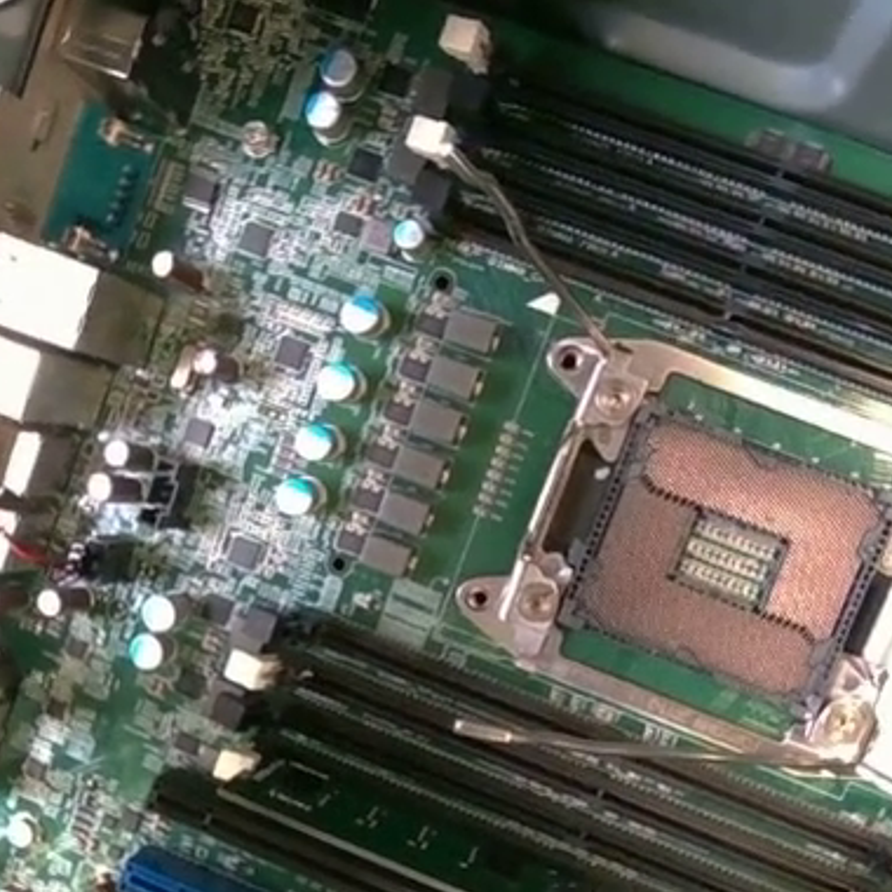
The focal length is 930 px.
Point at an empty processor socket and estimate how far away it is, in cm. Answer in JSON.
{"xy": [726, 550], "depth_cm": 20.0}
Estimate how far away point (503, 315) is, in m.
0.202
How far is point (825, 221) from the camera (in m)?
0.193
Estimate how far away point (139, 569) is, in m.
0.215
